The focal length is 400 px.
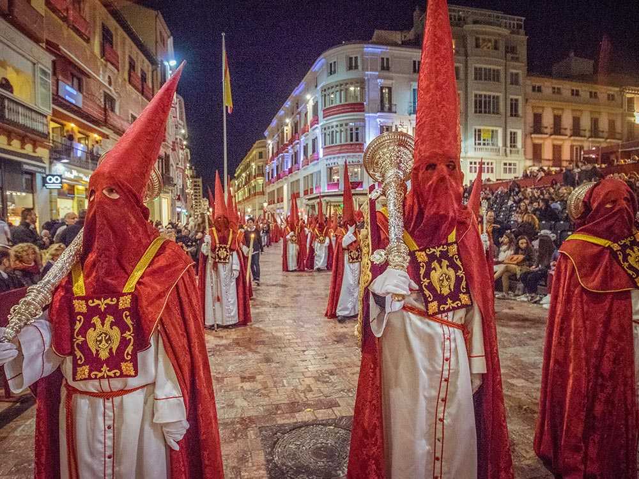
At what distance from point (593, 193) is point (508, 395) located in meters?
2.64

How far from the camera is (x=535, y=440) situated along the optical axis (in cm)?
338

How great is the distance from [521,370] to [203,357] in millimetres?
4705

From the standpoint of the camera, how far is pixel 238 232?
331 inches

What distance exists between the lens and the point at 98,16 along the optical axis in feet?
73.5

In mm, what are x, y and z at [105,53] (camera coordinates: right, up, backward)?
(-12677, 11010, -23531)

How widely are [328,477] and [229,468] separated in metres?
0.83

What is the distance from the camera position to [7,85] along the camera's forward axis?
1427cm

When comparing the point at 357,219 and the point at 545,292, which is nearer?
the point at 357,219

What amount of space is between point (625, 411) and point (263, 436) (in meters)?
3.02

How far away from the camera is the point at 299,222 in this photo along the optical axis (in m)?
18.7

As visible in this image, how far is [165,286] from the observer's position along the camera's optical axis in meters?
2.17

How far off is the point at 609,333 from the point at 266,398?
345 centimetres

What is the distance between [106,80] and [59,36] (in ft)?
18.5

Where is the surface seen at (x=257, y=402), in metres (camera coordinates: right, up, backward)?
(-0.71, -1.86, -4.54)

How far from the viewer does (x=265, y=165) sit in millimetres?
75312

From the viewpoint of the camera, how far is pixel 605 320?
9.98 ft

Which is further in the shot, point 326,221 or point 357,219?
point 326,221

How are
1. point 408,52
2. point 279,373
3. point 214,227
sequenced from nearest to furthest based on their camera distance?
point 279,373, point 214,227, point 408,52

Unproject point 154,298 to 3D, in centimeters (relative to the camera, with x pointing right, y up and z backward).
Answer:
(-89, -32, -213)

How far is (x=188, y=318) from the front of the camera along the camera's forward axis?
2244 millimetres

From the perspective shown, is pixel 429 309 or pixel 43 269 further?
pixel 43 269

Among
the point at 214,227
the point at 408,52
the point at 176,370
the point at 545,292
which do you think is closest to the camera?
the point at 176,370
